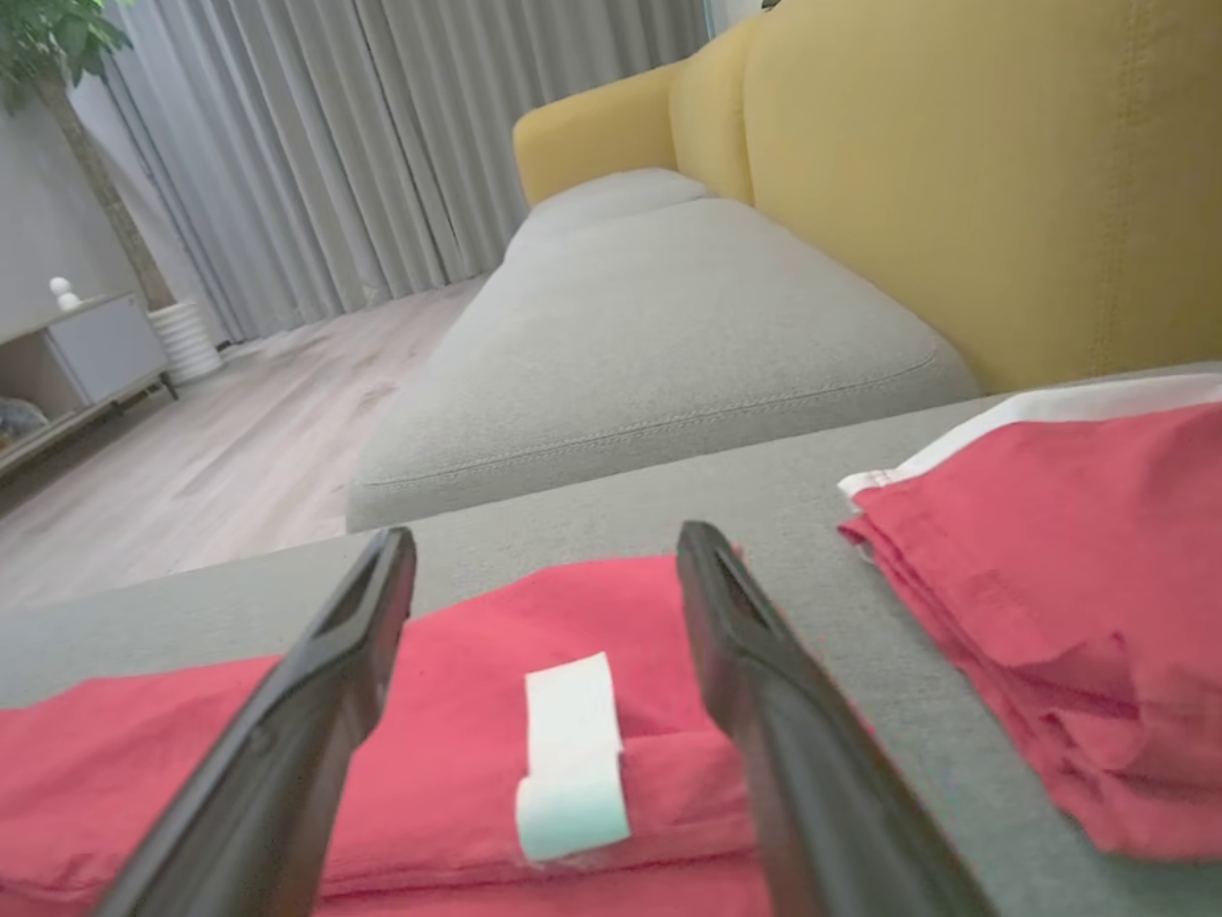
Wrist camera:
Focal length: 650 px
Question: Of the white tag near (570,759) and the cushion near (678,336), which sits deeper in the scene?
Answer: My answer is the cushion.

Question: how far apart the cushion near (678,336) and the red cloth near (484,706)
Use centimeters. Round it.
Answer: Close to 46 centimeters.

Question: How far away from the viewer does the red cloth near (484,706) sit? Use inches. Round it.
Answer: Depth: 8 inches.

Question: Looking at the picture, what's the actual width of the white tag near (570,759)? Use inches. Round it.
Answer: roughly 1 inch

